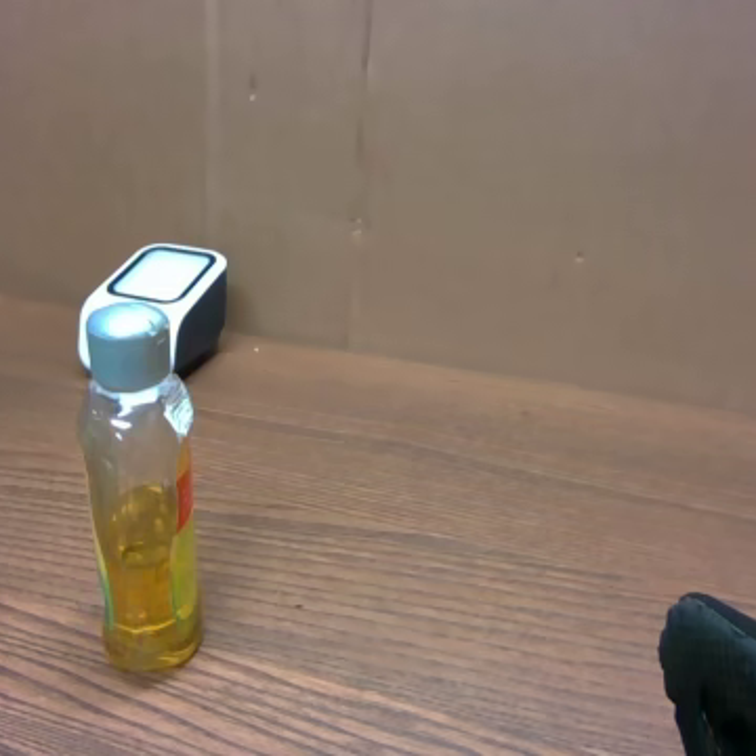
Quick check: is the silver cap located at (127, 326) more than 1 centimeter wide?
1: No
2: Yes
2: Yes
In camera-relative terms, what left/right, up/down and forward/back movement carries the silver cap located at (127, 326) to the position of the bottle located at (137, 418)?
1: right: 0.2 centimeters, up: 3.5 centimeters, forward: 0.7 centimeters
2: right: 0.2 centimeters, down: 3.5 centimeters, forward: 0.7 centimeters
2: right: 0.2 centimeters, down: 3.5 centimeters, forward: 0.7 centimeters
is the bottle less than 9 centimeters across
1: Yes
2: No
1: Yes
